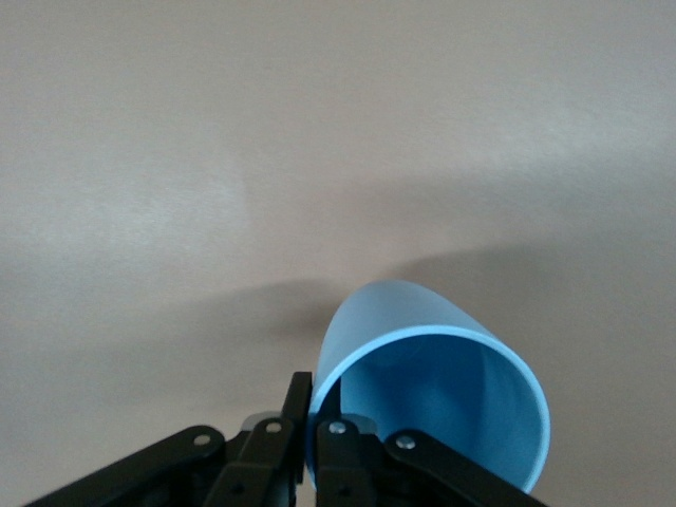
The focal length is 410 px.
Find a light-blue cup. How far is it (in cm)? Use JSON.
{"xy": [416, 364], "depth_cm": 24.0}
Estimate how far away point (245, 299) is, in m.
0.290
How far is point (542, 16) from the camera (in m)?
0.274
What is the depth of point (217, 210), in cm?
28.1
